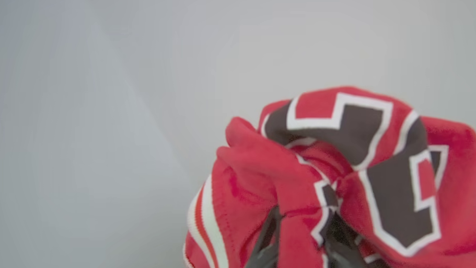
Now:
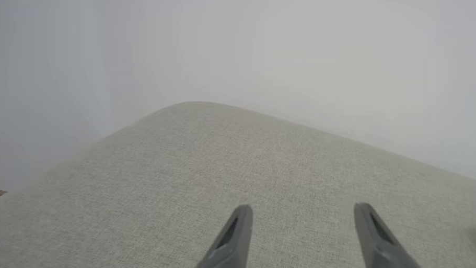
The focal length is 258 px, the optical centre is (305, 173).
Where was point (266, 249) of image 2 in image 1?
out of view
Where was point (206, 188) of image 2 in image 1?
out of view
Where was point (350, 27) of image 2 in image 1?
out of view
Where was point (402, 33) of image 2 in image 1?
out of view
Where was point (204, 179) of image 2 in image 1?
out of view
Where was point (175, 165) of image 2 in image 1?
out of view
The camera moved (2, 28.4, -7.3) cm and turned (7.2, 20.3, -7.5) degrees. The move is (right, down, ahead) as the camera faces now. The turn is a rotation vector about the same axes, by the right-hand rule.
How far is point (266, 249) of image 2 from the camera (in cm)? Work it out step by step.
In image 1: out of view, so can't triangulate
Estimated depth: about 22.3 cm
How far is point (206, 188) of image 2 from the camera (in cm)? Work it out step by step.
In image 1: out of view, so can't triangulate
Estimated depth: about 26.7 cm
